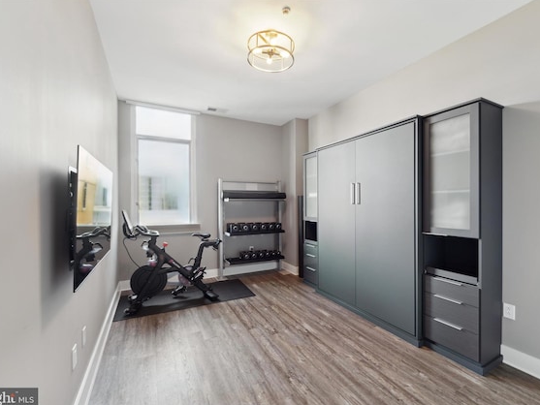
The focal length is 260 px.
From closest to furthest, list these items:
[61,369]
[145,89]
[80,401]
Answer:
[61,369] → [80,401] → [145,89]

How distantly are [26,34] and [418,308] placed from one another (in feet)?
10.3

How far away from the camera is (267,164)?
17.2 ft

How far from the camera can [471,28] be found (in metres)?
2.33

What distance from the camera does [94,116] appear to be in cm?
233

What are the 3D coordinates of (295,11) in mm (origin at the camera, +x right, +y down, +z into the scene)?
(213, -1581, 2182)

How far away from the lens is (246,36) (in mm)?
2525

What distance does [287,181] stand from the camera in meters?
5.18

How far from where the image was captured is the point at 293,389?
1885 mm

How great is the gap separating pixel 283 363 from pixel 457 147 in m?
2.32

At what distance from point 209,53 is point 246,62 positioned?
0.41 metres

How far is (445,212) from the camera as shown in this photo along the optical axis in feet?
7.39

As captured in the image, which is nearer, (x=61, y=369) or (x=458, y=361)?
(x=61, y=369)

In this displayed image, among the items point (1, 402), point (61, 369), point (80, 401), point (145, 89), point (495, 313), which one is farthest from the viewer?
point (145, 89)

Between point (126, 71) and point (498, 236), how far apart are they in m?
4.21

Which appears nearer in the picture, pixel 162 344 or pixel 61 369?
pixel 61 369

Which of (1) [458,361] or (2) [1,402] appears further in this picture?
(1) [458,361]

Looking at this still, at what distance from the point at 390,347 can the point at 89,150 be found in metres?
3.05

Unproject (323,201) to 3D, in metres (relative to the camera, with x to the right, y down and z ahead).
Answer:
(0.75, -0.02, 3.67)

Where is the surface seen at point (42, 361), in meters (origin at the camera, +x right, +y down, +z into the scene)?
(-0.98, 0.69, 1.19)

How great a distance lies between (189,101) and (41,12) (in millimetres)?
3002

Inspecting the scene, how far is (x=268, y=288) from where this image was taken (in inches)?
162

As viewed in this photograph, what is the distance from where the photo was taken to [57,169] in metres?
1.42
